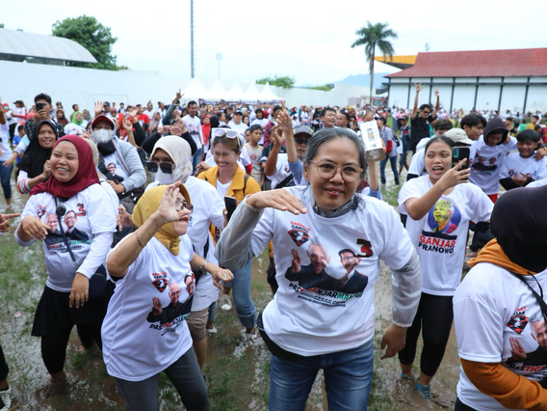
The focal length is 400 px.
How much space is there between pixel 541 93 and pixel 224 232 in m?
50.0

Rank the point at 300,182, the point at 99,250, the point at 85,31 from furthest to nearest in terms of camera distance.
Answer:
the point at 85,31
the point at 300,182
the point at 99,250

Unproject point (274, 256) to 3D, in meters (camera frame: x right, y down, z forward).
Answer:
(0.01, 0.26, 2.02)

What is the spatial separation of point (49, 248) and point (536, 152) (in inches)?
238

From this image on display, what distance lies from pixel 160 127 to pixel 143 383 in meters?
4.96

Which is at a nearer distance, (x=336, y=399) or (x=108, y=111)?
(x=336, y=399)

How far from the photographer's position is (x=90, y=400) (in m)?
3.17

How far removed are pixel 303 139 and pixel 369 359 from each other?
3079 millimetres

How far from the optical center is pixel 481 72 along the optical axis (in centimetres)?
4411

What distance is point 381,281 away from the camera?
5.54m

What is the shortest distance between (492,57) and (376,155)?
5269cm

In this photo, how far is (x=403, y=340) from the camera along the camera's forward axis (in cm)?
217

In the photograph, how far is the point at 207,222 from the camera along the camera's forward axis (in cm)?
324

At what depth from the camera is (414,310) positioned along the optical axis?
208 centimetres

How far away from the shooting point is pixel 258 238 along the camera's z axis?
77.1 inches

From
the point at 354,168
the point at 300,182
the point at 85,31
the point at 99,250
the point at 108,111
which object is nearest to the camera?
the point at 354,168

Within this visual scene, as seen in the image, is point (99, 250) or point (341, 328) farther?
point (99, 250)

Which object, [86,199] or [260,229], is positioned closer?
[260,229]

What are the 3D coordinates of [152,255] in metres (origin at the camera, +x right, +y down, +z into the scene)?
(-0.69, 0.28, 2.26)

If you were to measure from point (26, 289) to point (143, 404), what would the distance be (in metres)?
3.62

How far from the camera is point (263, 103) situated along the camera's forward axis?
31475 millimetres

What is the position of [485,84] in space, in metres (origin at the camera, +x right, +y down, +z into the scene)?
(23.18, -13.20, 43.87)

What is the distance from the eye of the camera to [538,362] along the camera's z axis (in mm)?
1849
